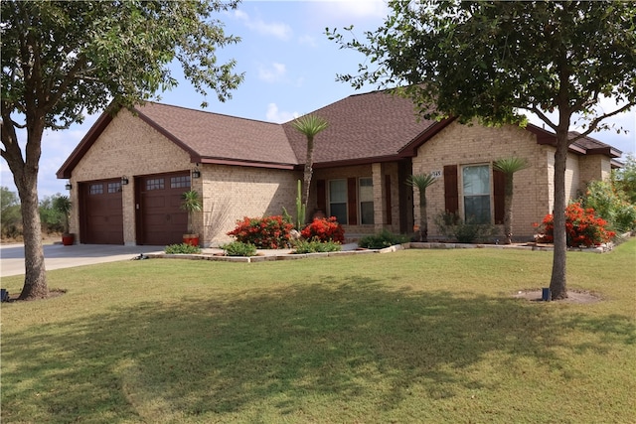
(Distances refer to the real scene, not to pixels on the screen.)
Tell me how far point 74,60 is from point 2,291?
4267 millimetres

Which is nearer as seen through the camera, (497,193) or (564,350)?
(564,350)

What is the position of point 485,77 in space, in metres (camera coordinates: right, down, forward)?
(2.46, -1.97, 7.02)

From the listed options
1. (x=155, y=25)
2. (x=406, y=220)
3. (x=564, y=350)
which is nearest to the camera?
(x=564, y=350)

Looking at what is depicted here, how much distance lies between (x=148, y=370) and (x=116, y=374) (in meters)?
0.28

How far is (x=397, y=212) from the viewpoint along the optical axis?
18547 millimetres

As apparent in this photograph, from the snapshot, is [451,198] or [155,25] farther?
[451,198]

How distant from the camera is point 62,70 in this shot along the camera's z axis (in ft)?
28.2

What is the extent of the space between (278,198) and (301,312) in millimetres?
13156

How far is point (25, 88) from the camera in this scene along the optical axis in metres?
8.03

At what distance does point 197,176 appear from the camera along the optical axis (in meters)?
16.8

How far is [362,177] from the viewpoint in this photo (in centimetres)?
1956

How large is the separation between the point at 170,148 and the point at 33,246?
9.96 meters

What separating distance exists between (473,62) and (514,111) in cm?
250

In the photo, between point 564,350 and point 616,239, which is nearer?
point 564,350

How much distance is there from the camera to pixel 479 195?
1549 centimetres

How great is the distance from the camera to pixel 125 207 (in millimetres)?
19484

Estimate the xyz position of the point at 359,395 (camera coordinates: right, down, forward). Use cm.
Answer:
(33, 146, 381)

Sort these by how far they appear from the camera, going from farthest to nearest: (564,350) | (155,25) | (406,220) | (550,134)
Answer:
(406,220) > (550,134) > (155,25) > (564,350)

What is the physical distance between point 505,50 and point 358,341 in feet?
14.2

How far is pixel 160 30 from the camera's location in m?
7.70

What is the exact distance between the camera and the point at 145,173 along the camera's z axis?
739 inches

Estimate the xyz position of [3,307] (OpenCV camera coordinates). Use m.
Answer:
(-5.08, 1.54, 7.73)
